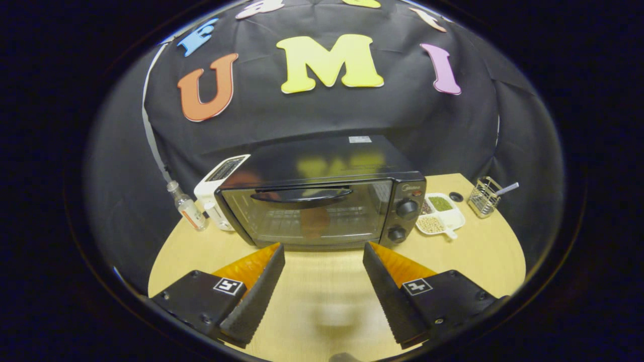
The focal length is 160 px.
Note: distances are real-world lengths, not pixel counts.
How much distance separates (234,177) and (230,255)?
236mm

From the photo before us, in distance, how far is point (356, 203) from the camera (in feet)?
0.754

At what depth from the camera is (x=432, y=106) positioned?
45.8 centimetres

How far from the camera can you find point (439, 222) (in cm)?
31.8

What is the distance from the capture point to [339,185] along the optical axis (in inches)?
8.18

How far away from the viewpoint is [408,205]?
21.7 cm

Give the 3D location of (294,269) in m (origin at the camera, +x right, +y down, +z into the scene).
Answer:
(-0.067, 0.203, 0.284)

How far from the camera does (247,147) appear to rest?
1.752 feet

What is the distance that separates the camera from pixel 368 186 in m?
0.209

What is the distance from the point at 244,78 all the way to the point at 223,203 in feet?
1.693

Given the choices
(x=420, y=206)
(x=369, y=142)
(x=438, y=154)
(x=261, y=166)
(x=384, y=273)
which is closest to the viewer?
(x=384, y=273)

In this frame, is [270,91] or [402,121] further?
[402,121]

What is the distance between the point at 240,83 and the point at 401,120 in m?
0.612

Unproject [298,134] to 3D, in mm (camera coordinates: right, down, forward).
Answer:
(-96, -193, 528)

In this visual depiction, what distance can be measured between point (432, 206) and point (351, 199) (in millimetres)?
291

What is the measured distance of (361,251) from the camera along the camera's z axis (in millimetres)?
313

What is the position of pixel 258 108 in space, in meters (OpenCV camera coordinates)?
(-0.238, -0.301, 0.471)

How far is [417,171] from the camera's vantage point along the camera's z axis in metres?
0.207

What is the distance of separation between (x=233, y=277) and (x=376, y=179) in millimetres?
199

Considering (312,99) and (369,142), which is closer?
(369,142)

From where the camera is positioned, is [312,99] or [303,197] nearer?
[303,197]

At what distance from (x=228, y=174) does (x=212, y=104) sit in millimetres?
383

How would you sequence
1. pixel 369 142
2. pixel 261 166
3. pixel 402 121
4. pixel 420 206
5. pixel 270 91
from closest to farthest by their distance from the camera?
1. pixel 420 206
2. pixel 261 166
3. pixel 369 142
4. pixel 270 91
5. pixel 402 121
